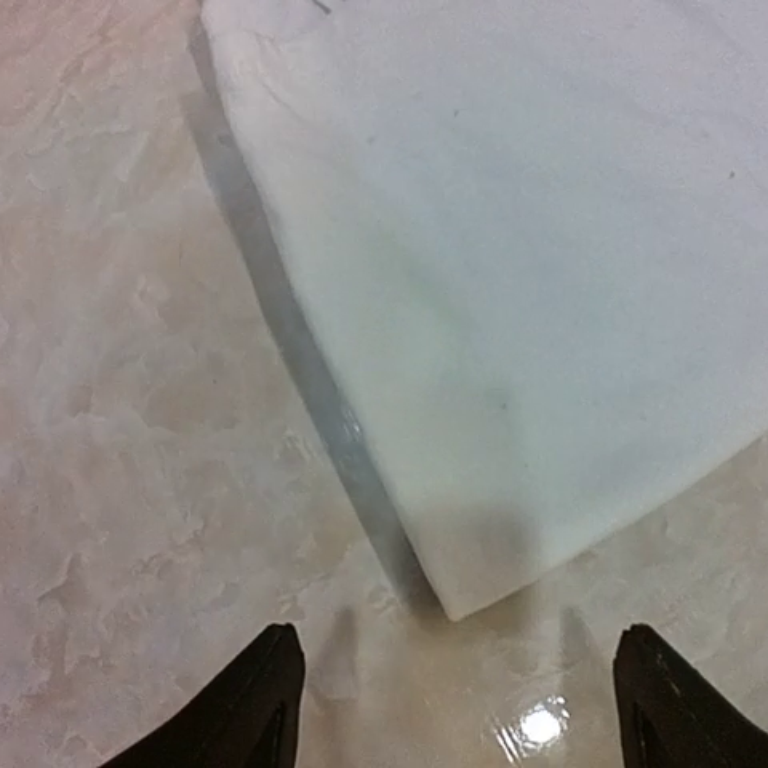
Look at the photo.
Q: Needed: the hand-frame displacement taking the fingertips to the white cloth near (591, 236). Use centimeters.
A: Should be 4.3 centimetres right, 5.7 centimetres up and 11.1 centimetres forward.
